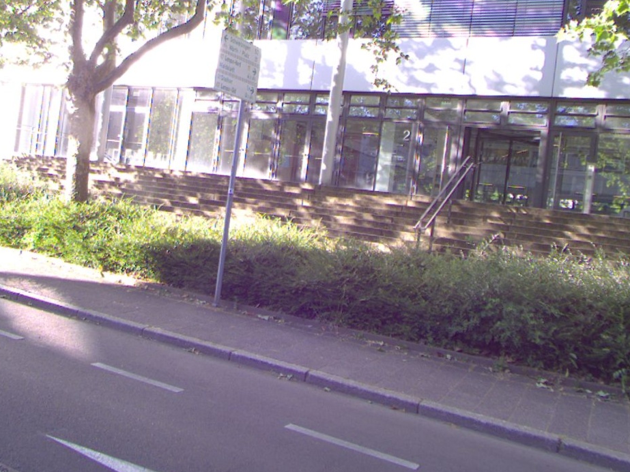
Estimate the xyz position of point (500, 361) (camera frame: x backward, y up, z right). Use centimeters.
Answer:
(-805, -135, 205)

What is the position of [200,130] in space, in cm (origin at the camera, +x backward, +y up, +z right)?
(-2589, 397, -450)

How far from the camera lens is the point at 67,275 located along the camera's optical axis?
10.0 meters

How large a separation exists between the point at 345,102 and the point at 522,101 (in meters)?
5.46

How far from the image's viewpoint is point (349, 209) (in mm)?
17041

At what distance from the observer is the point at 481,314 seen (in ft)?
26.5

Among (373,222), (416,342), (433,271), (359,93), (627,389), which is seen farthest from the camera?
(359,93)

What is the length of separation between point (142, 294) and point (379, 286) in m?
3.30

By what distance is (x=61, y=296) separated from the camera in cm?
853

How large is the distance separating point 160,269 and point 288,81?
47.5 ft

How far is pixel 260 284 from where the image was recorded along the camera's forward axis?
9.27m

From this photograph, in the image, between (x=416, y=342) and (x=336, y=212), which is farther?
(x=336, y=212)

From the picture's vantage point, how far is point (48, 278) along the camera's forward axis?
31.7 ft

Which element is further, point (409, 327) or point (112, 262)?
point (112, 262)

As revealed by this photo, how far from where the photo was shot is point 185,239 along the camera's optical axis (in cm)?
1031

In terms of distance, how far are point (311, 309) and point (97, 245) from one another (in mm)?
3708

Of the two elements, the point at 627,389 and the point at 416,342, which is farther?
the point at 416,342

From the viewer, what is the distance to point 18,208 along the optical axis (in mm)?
11874

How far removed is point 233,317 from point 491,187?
55675 mm

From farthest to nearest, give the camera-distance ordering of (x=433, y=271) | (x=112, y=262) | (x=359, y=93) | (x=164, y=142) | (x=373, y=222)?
1. (x=164, y=142)
2. (x=359, y=93)
3. (x=373, y=222)
4. (x=112, y=262)
5. (x=433, y=271)

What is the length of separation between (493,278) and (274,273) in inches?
111

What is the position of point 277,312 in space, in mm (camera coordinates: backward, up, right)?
(-9128, -985, -524)

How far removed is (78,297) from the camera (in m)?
8.59
